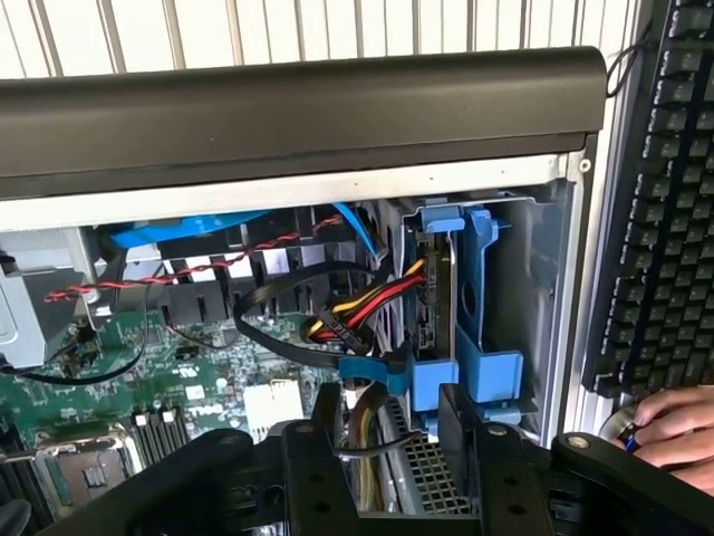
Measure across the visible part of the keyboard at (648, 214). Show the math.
Actual size ~ 29.5 cm
Opposite edges: (648, 47), (648, 394)
Size in pixels = 394 - 47 = 347 px
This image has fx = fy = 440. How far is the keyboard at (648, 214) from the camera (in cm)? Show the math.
Distance = focal length * actual size / size in pixels = 440 * 29.5 / 347 = 37.4 cm
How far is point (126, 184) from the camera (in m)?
0.154
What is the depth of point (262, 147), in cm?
15.3
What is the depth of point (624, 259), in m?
0.358
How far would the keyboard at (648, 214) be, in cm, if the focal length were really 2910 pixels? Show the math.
Distance = focal length * actual size / size in pixels = 2910 * 29.5 / 347 = 247.4 cm
